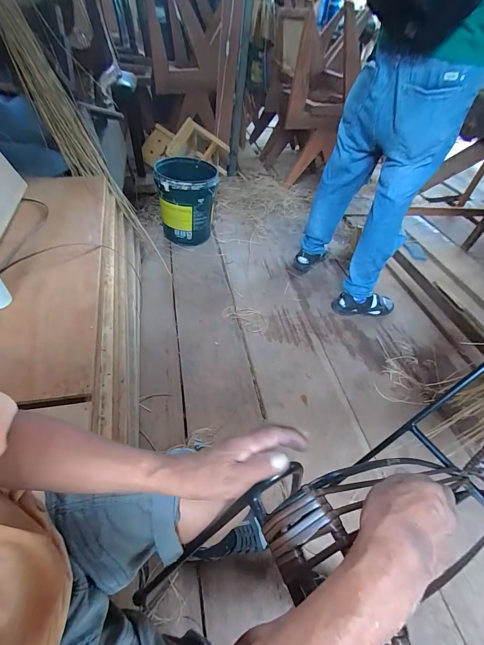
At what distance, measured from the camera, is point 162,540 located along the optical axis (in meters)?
0.341

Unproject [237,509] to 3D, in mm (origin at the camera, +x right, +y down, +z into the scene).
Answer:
(-6, 227, 327)

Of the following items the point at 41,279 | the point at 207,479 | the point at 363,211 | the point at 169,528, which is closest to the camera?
the point at 207,479

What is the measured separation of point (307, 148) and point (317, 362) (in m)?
1.777

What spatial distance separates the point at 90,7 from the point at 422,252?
200.2 cm

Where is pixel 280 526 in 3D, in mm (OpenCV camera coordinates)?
(38, 202, 264)

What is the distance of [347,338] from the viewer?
129.2 centimetres

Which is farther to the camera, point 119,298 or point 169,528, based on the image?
point 119,298

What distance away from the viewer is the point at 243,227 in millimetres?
1852

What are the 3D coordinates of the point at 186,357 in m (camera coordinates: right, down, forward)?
(-0.215, 0.148, 1.125)

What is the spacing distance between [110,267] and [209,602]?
3.332 feet

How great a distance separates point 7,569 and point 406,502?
358 millimetres

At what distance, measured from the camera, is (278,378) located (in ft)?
3.543

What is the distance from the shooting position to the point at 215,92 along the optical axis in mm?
2374

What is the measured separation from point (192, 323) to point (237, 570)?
2.870 ft

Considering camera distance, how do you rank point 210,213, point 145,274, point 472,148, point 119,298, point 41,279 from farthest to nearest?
point 210,213 > point 145,274 > point 472,148 > point 119,298 > point 41,279

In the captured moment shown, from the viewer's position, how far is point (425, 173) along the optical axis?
1.060m

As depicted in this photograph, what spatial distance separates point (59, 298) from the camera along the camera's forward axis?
0.830m

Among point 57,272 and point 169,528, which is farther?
point 57,272

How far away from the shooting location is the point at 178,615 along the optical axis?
57.7 cm

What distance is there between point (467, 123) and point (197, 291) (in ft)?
3.707

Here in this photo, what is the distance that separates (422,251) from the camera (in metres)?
1.755

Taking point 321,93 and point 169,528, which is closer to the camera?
point 169,528
